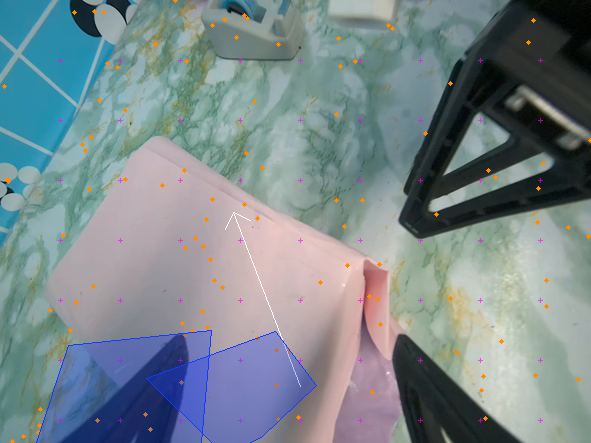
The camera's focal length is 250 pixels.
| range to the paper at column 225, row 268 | 159 mm |
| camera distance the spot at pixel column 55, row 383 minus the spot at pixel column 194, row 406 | 107 mm |
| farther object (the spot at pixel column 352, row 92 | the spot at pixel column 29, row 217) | The spot at pixel column 29, row 217 |
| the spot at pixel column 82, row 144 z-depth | 336 mm |
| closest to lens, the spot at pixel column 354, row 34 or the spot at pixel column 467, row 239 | The spot at pixel column 467, row 239 |
